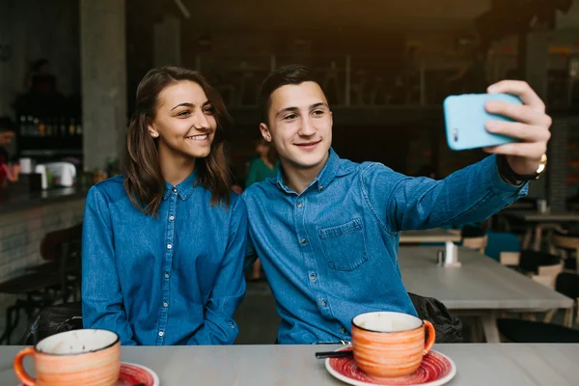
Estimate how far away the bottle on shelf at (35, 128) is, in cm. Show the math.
Endpoints: (36, 117), (36, 136)
Actual size: about 33.3 cm
Apparent size = 136 - 117 = 19 px
Focal length: about 580 px
Distance from the camera = focal length * actual size / apparent size = 580 * 33.3 / 19 = 1016.5 cm
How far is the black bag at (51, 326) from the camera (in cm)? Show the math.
Endpoints: (21, 342), (82, 321)
Actual size: about 18.5 cm
Apparent size = sqrt((82 - 21)^2 + (342 - 321)^2) = 65 px
Distance from the camera = focal length * actual size / apparent size = 580 * 18.5 / 65 = 165.1 cm
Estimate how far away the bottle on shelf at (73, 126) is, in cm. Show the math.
Endpoints: (72, 118), (72, 135)
Actual size: about 31.4 cm
Apparent size = 135 - 118 = 17 px
Distance from the camera = focal length * actual size / apparent size = 580 * 31.4 / 17 = 1071.3 cm
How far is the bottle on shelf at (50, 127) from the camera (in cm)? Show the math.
Endpoints: (50, 118), (50, 136)
Actual size: about 32.8 cm
Apparent size = 136 - 118 = 18 px
Distance from the camera = focal length * actual size / apparent size = 580 * 32.8 / 18 = 1056.9 cm
